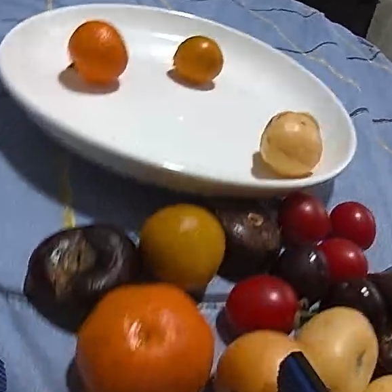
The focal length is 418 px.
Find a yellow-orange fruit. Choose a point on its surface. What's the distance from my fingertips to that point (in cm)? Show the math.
Where the fingertips would meet: at (139, 359), depth ≈ 13.1 cm
Yellow-orange fruit: at (182, 247), depth ≈ 16.8 cm
Forward = object depth - fingertip depth = 16.8 - 13.1 = 3.7 cm
Right of the fingertips ≈ 1.7 cm
Down from the fingertips ≈ -3.6 cm
Total distance = sqrt(forward^2 + right^2 + down^2) = sqrt(3.7^2 + 1.7^2 + (-3.6)^2) = 5.4 cm
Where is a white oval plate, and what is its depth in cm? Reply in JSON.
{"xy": [167, 144], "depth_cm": 24.7}
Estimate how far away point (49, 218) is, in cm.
20.2
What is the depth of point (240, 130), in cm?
27.8
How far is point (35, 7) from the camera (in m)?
0.40
